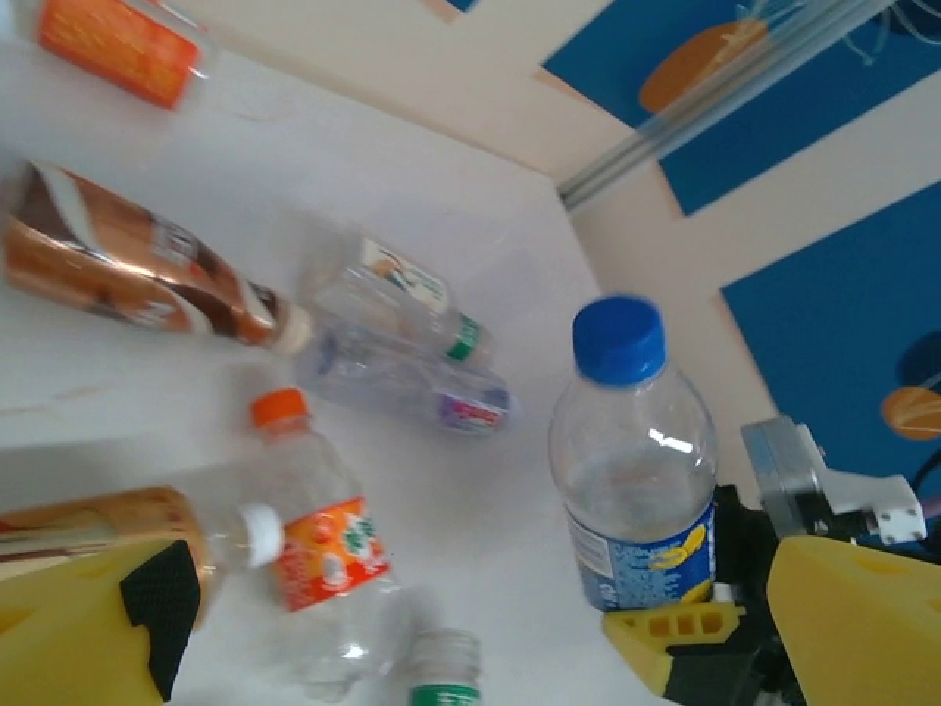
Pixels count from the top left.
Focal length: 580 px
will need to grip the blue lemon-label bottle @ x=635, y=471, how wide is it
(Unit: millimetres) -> Something like 65mm.
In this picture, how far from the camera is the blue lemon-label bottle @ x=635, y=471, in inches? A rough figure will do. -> I'd say 9in.
